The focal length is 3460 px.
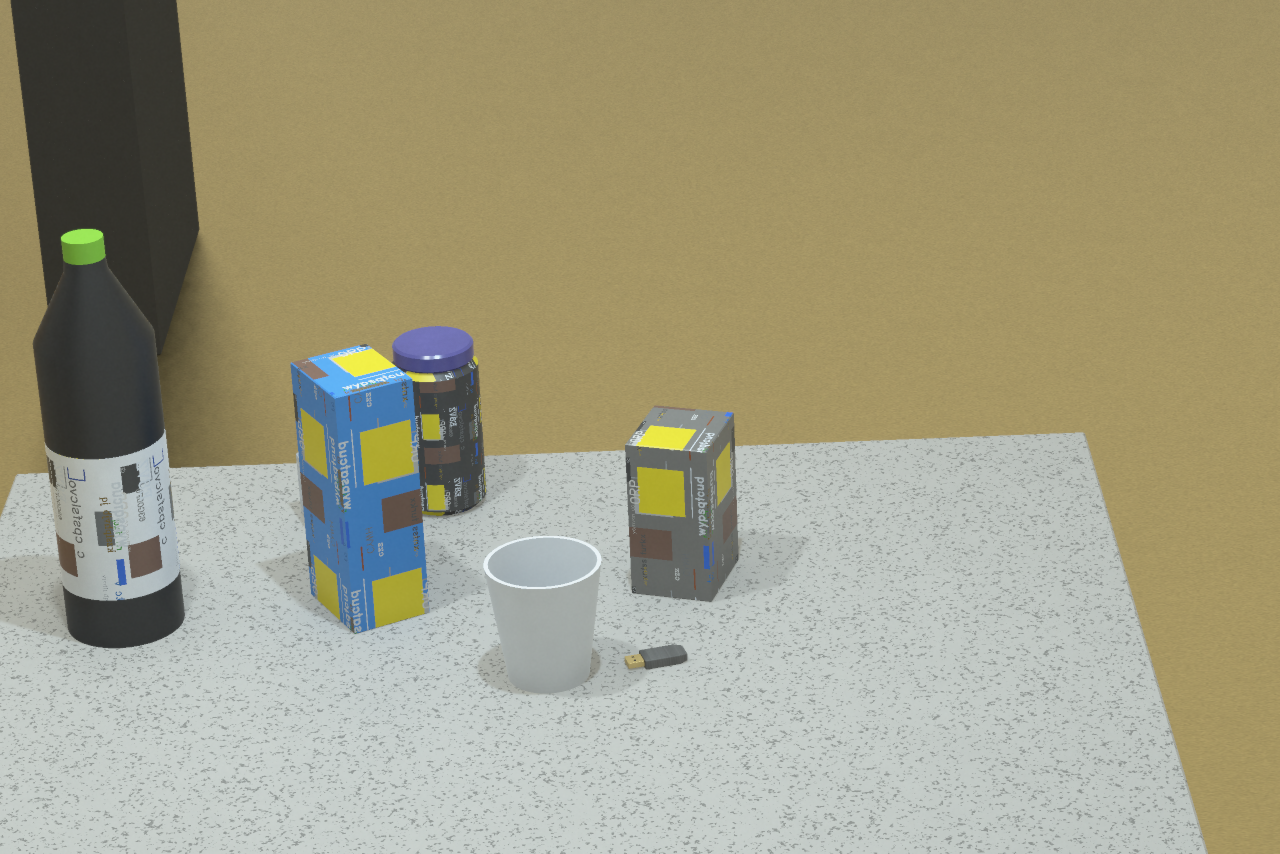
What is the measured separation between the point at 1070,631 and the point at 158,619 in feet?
2.213

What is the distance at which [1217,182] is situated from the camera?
5348 mm

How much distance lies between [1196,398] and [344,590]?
226.9 centimetres

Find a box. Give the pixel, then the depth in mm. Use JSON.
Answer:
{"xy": [360, 487], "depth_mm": 2529}

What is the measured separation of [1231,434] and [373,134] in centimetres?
177.6

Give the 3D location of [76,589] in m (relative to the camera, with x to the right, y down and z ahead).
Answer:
(-0.417, 0.120, 2.558)

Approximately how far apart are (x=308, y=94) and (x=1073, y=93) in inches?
51.11

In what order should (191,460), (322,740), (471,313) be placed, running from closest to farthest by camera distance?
(322,740), (191,460), (471,313)

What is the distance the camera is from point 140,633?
2.566 metres

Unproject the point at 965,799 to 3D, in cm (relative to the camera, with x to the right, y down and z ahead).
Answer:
(21.8, 25.0, 231.9)

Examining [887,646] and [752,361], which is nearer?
[887,646]

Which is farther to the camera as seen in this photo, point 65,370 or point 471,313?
point 471,313

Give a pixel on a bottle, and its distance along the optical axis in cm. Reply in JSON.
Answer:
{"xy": [107, 456], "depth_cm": 250.3}

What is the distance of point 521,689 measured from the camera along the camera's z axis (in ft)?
8.148

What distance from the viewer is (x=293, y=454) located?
457.1 cm

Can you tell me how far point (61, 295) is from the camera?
248.0 centimetres

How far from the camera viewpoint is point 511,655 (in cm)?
247.2

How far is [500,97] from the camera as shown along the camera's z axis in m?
5.854

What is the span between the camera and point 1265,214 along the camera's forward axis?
521.7cm
